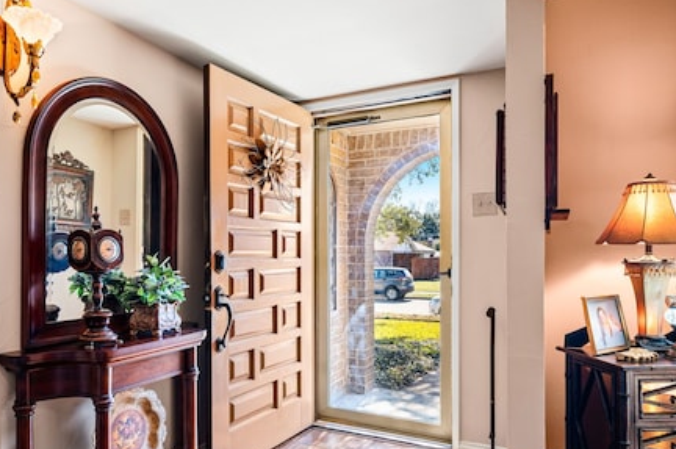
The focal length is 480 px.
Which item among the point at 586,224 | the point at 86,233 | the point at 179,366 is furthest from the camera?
the point at 586,224

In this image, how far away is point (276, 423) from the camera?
115 inches

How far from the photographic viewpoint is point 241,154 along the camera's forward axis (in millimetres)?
2745

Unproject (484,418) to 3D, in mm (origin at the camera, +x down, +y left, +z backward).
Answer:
(1175, -875, -2892)

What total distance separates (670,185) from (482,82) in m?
1.24

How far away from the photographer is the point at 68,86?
1.97 m

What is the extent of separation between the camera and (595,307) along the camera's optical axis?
7.26 feet

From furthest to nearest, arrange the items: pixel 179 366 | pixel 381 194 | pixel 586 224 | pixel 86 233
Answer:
pixel 381 194 > pixel 586 224 > pixel 179 366 > pixel 86 233

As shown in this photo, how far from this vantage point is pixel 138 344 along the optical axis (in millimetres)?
1910

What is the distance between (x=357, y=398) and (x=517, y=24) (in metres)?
2.52

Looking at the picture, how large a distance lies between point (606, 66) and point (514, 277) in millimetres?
1432

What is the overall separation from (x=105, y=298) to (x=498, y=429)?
232 cm

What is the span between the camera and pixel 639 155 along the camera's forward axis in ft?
8.44

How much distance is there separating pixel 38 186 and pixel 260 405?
5.72 ft

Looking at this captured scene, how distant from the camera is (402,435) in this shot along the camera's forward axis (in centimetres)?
313

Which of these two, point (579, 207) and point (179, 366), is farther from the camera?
point (579, 207)

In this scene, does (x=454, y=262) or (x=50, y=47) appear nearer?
(x=50, y=47)

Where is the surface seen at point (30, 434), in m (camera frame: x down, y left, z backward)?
(0.80, 1.17, -1.69)

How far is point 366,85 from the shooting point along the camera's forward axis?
3.18 meters

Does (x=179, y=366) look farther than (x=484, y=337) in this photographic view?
No

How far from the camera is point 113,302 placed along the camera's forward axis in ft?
7.10

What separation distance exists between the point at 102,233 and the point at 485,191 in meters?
2.16

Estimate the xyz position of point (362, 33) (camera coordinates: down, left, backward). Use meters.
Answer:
(-0.94, -0.11, -2.44)
